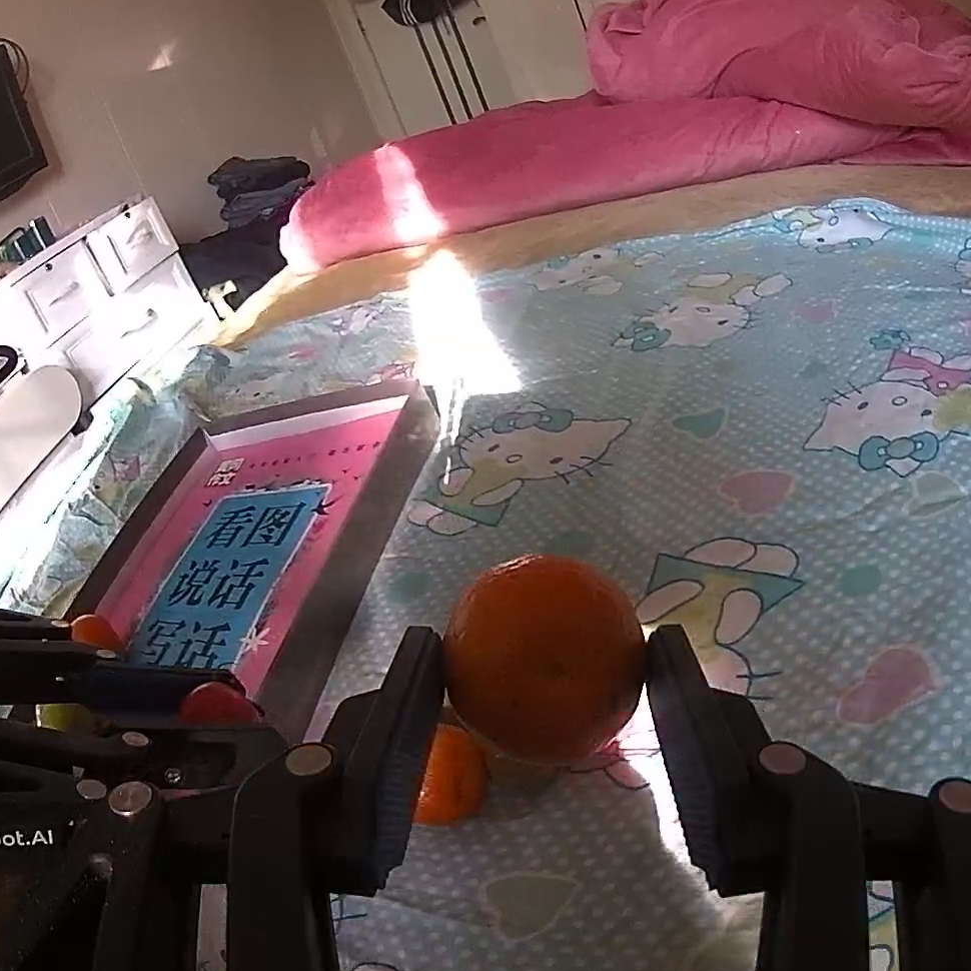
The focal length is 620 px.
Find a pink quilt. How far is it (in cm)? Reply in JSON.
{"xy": [785, 60], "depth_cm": 57.3}
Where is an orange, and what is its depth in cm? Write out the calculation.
Location: (546, 639)
Edges: (444, 660), (644, 660)
Size in pixels = 644 - 444 = 200 px
Actual size ~ 3.7 cm
Depth = focal length * actual size / size in pixels = 620 * 3.7 / 200 = 11.5 cm
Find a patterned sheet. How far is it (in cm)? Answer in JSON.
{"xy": [968, 494], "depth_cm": 22.5}
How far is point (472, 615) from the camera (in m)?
0.113
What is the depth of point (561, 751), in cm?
10.8
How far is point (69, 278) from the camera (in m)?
1.144
